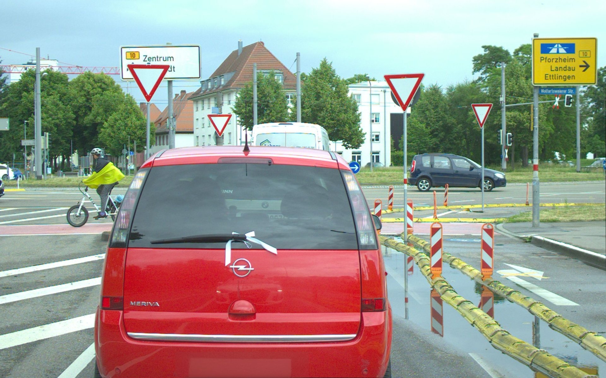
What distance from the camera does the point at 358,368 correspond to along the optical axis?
5614 mm

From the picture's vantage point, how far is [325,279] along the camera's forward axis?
5671 mm

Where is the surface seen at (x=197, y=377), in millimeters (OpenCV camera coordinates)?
(-538, 988, 5591)

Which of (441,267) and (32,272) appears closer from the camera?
(441,267)

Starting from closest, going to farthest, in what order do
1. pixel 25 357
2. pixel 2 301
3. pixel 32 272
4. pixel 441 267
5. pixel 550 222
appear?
pixel 25 357 → pixel 2 301 → pixel 441 267 → pixel 32 272 → pixel 550 222

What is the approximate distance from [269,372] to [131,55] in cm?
1981

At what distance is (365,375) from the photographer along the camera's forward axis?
18.6ft

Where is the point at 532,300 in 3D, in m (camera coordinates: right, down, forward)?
(2.51, 1.25, 11.69)

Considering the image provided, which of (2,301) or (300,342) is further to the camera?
(2,301)

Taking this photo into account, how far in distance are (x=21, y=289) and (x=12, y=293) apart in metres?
0.49

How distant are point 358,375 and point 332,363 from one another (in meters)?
0.16

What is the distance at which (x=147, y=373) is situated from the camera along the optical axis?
221 inches

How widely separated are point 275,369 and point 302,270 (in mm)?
532

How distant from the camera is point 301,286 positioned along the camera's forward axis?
18.4 feet

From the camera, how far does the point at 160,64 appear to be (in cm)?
2071

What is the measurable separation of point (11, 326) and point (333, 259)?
5.34 m

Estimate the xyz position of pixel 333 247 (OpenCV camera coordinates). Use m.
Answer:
(0.17, 0.33, 5.68)

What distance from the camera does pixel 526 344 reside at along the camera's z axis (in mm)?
8895

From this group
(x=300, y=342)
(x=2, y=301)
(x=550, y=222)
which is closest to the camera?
(x=300, y=342)

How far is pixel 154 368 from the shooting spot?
5.59 m

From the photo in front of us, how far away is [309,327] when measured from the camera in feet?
18.5

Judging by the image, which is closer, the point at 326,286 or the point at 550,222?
the point at 326,286

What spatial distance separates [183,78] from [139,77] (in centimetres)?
102
